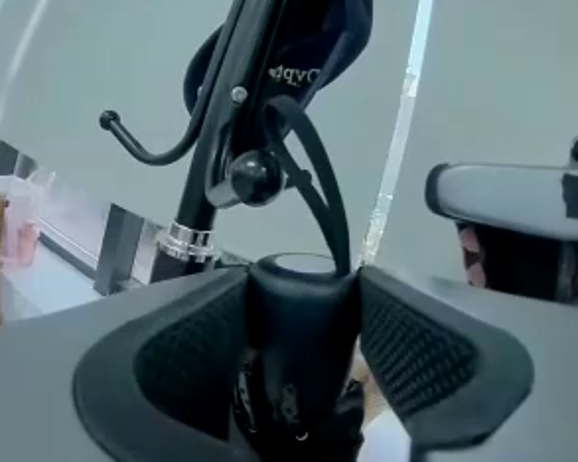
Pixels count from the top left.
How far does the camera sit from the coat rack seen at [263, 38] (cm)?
About 20.0 centimeters.

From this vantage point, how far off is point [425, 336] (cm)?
About 8.6 centimeters.

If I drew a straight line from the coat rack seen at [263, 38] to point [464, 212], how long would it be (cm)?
About 19.2 centimeters.

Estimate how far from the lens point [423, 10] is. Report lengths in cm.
About 68.8 centimeters.

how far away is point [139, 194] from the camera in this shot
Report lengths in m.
About 0.958 meters.

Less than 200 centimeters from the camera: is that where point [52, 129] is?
Yes.

